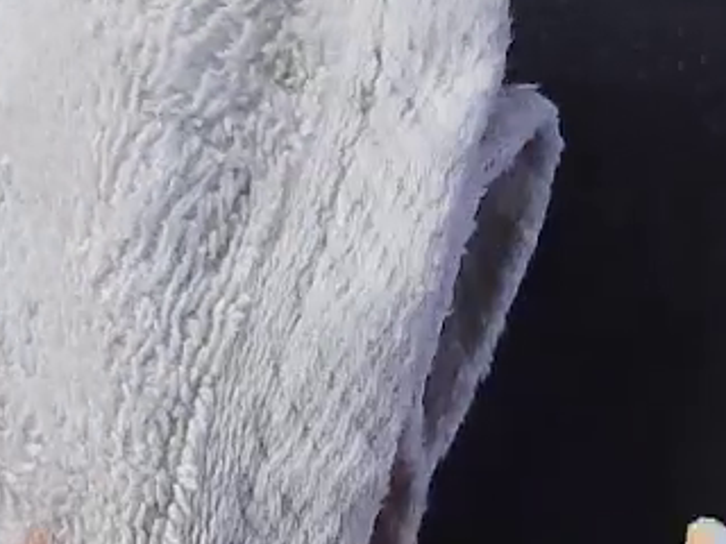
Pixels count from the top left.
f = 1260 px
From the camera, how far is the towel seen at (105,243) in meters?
0.11

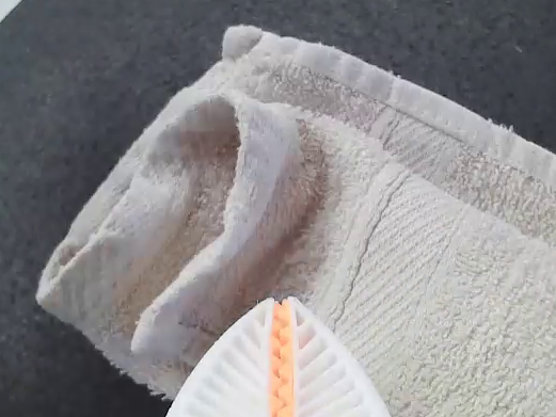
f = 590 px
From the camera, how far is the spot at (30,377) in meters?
0.21

